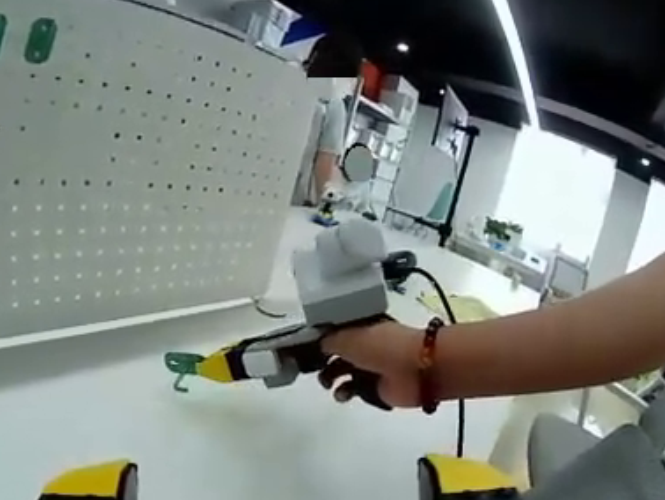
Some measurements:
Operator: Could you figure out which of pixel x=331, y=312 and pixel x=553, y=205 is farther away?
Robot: pixel x=553, y=205
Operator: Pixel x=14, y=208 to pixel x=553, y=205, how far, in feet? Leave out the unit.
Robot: 19.4
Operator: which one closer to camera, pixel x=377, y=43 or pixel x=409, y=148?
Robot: pixel x=377, y=43
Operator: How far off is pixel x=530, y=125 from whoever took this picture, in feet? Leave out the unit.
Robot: 16.5
